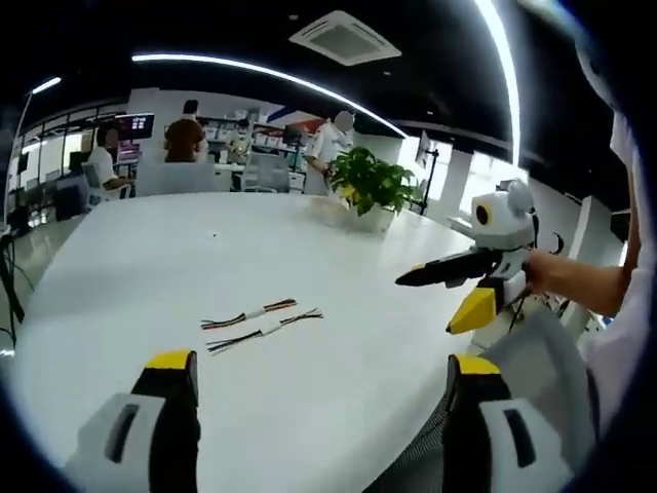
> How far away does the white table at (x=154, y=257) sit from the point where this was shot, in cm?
36.0 cm
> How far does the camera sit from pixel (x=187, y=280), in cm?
33.0 cm
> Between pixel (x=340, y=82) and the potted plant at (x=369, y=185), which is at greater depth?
pixel (x=340, y=82)
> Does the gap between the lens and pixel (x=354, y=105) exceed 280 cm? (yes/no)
yes
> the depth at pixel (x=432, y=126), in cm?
447.4 cm
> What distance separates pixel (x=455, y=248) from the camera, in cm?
100.9 cm
